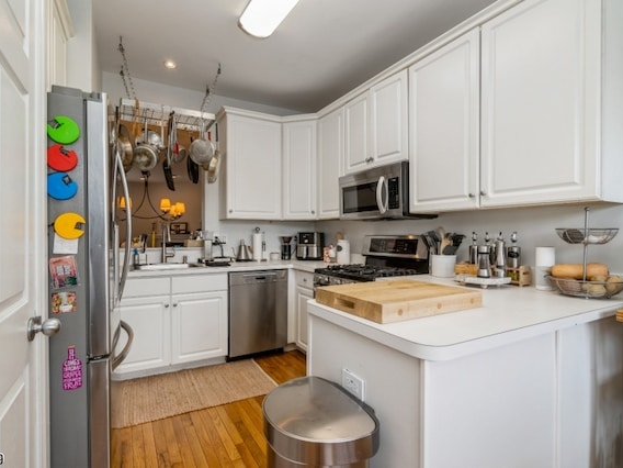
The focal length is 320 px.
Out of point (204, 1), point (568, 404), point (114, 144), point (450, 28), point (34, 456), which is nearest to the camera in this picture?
point (34, 456)

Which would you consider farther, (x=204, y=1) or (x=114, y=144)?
(x=204, y=1)

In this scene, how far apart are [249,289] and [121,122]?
1.74m

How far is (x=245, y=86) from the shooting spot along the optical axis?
128 inches

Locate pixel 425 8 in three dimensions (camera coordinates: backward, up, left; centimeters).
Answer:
(-217, 150, -75)

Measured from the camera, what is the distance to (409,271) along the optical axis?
240 centimetres

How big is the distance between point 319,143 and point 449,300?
2.47 m

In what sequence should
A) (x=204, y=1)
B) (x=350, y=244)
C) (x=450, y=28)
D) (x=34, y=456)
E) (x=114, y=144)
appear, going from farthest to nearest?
1. (x=350, y=244)
2. (x=450, y=28)
3. (x=204, y=1)
4. (x=114, y=144)
5. (x=34, y=456)

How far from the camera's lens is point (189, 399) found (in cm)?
226

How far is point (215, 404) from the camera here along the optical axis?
220 cm

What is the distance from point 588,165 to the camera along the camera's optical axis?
144 cm

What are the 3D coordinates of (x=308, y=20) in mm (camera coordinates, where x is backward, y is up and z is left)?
(-2252, 1499, 25)

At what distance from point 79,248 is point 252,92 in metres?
2.72

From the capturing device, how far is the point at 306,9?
7.02ft

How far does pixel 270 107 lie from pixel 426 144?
2240 millimetres

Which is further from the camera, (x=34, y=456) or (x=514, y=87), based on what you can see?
(x=514, y=87)

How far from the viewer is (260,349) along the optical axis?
2983mm

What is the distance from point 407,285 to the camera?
54.7 inches

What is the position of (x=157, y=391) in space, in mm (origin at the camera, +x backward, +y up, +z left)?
(-2356, -1187, 1166)

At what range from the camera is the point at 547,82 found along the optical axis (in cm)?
157

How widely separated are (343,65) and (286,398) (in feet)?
9.15

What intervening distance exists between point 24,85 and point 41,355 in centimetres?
90

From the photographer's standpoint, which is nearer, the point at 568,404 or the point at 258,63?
the point at 568,404
